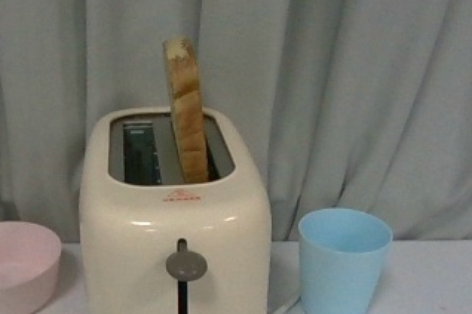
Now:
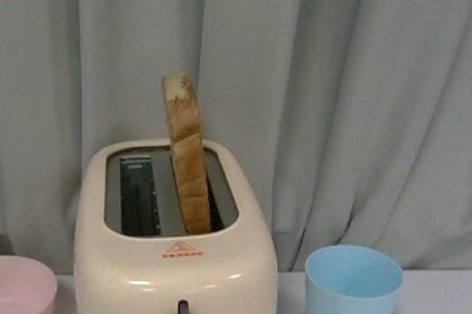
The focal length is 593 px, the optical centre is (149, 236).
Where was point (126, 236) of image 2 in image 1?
[129, 184]
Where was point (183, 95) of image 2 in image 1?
[183, 54]
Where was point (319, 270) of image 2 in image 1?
[313, 230]
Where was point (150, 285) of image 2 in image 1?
[151, 225]
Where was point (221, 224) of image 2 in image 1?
[218, 176]
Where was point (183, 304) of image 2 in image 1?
[182, 242]
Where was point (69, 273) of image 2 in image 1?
[73, 238]
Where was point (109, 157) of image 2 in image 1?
[112, 122]
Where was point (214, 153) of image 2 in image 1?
[212, 118]
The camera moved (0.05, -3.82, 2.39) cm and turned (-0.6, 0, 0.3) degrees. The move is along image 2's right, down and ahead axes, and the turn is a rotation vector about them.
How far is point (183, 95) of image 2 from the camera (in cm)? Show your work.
Match in image 1: (183, 54)
Lens distortion: small
Without the rotation = (183, 54) rotated by (0.6, 0, -0.3) degrees = (182, 47)
Disparity in y = 47 - 95 = -48 px
Pixels from centre = 47 - 236 = -189 px
Depth = (focal length * move down - pixels from centre * move ahead) / disparity = (593 * (-3.82) - (-189) * 2.39) / (-48) = (-2265.26 - (-451.71)) / (-48) = -1813.55 / (-48) = 37.8 cm
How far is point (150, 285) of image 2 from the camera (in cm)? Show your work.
Match in image 1: (151, 225)
Lens distortion: small
Without the rotation = (151, 225) rotated by (0.6, 0, -0.3) degrees = (151, 219)
Disparity in y = 219 - 285 = -66 px
Pixels from centre = 219 - 236 = -17 px
Depth = (focal length * move down - pixels from centre * move ahead) / disparity = (593 * (-3.82) - (-17) * 2.39) / (-66) = (-2265.26 - (-40.63)) / (-66) = -2224.63 / (-66) = 33.7 cm
